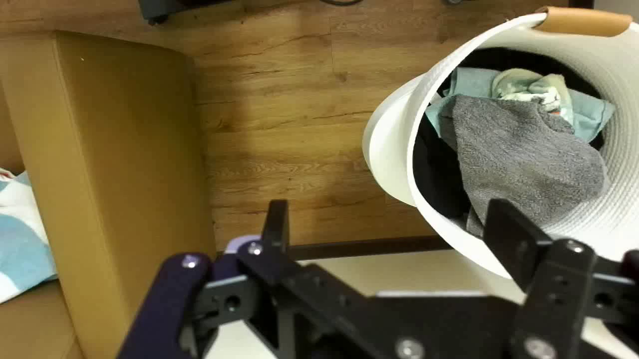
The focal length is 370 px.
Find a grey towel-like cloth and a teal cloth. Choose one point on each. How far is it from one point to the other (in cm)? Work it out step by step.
Grey towel-like cloth: at (529, 165), depth ≈ 56.8 cm
Teal cloth: at (471, 80), depth ≈ 64.5 cm
Difference across the image ≈ 16.4 cm
Depth difference = 64.5 - 56.8 = 7.7 cm
Total distance = √(difference across the image² + depth difference²) = √(16.4² + 7.7²) = 18.1 cm
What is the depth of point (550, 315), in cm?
8.0
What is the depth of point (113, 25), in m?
1.182
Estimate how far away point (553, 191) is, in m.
0.595
